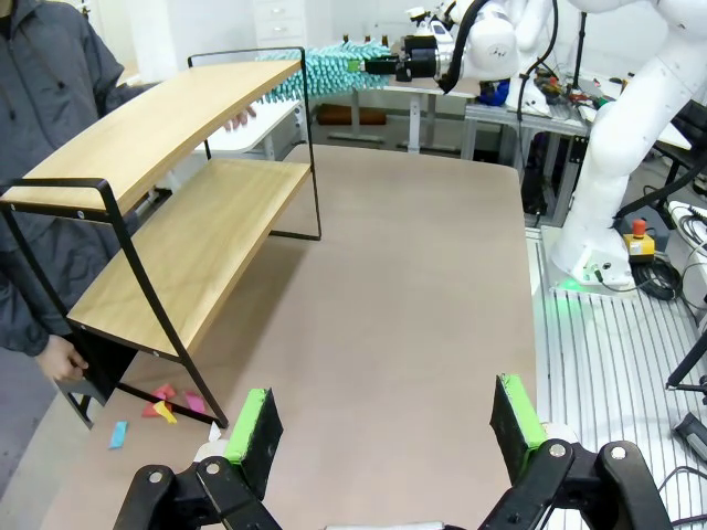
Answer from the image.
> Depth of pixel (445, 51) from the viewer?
I'd say 68.1 cm.
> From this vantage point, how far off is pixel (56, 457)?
Looks like 123.3 cm.
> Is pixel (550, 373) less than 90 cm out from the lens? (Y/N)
Y
